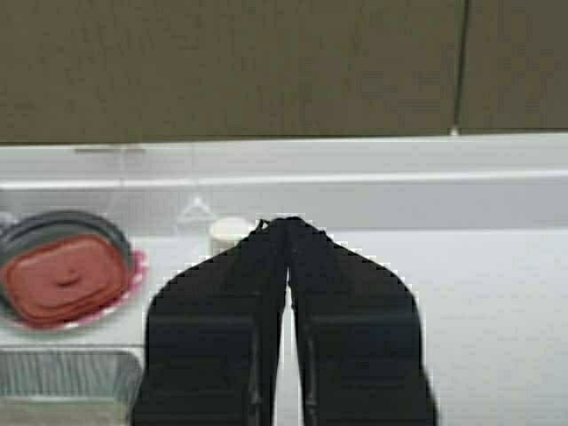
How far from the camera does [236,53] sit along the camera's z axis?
16.19 inches

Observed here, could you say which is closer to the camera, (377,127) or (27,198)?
(377,127)

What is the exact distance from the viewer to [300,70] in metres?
0.42

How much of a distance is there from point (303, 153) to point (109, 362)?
366 mm

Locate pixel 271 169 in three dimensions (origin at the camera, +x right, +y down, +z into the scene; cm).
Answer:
(-5.0, -4.3, 79.2)

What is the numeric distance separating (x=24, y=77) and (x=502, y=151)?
1.957 ft

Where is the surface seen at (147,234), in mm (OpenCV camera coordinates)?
(-236, 50, 842)

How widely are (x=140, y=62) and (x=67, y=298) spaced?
0.40 m

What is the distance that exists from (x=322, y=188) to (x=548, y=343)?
347 millimetres

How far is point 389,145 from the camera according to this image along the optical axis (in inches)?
30.45

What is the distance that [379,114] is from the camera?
43.9 cm

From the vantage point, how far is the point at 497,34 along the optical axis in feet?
1.33

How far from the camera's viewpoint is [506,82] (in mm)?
427

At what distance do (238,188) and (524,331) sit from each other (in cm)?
41.2

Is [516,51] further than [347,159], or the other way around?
[347,159]

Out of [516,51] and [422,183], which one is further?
[422,183]

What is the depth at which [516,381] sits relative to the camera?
600 millimetres

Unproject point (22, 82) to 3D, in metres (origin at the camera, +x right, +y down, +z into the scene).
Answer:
(-0.210, -0.087, 0.420)

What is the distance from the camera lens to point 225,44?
16.04 inches

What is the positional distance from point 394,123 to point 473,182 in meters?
0.39

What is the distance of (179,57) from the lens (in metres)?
0.41
